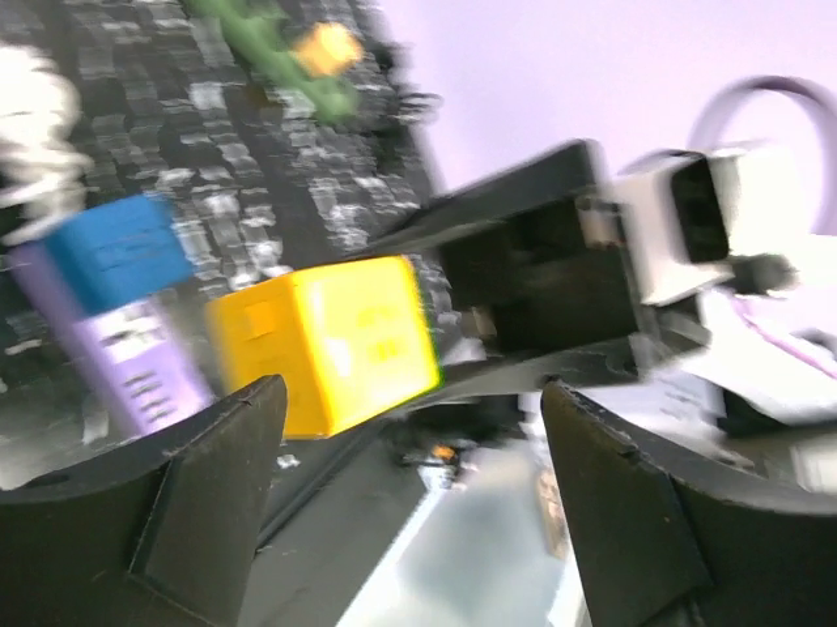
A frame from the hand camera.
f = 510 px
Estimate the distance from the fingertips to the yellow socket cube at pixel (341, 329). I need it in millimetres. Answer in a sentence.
The yellow socket cube at pixel (341, 329) is located 47 millimetres from the end effector's fingertips.
